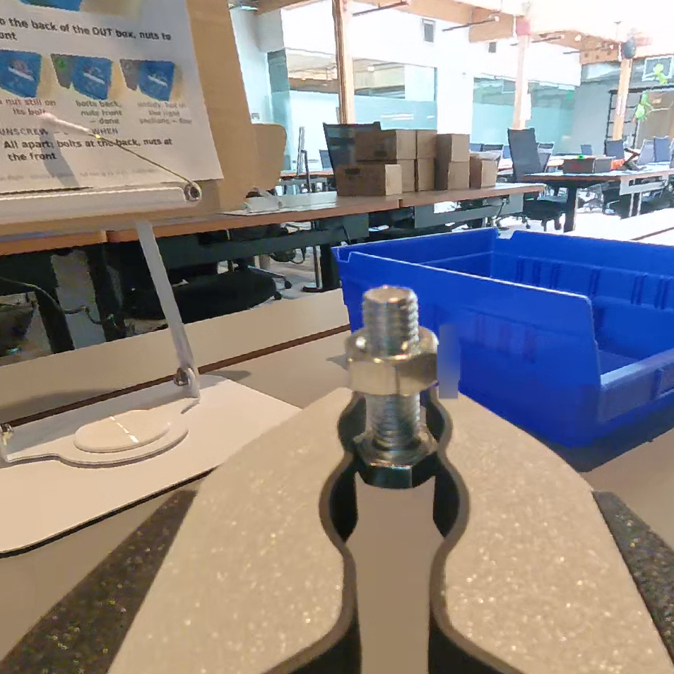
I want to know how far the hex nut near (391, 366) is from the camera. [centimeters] 10.1
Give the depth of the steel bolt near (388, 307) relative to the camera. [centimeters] 9.9
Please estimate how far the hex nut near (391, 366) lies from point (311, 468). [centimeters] 2.3
